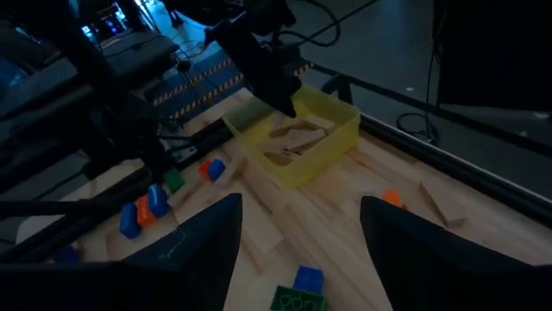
What is the distance that the fingertips are from the blue brick at column 309, row 276 in mm?
=> 289
How far away does the plain tan wooden block at column 449, row 210 sit from the point where this was shot in mm?
=> 378
Report the horizontal and vertical correction that brings the gripper in line with the plain tan wooden block at column 449, row 210. In mm, please. Count right and up as positive.
=> 221, -145
